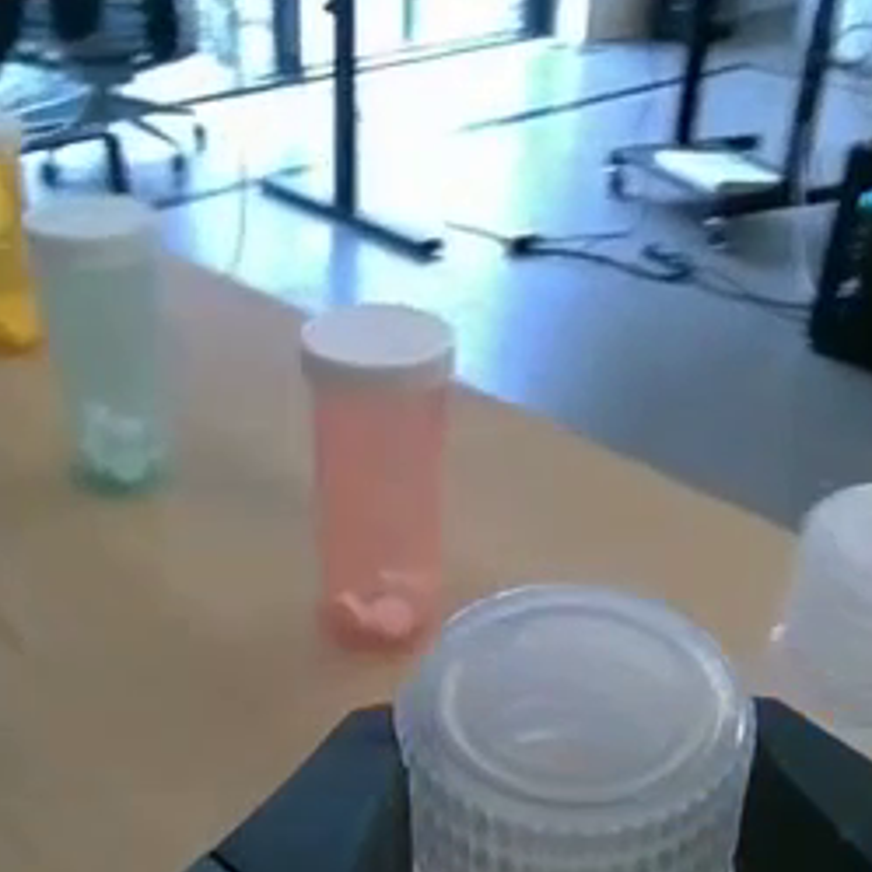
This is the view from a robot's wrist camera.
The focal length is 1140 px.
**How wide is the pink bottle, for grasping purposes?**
Something like 2.2 centimeters.

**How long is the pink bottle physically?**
It's 6.3 centimeters long.

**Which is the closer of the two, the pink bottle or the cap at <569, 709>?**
The cap is in front.

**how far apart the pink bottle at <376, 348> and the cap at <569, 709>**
I get 10.0 centimeters.

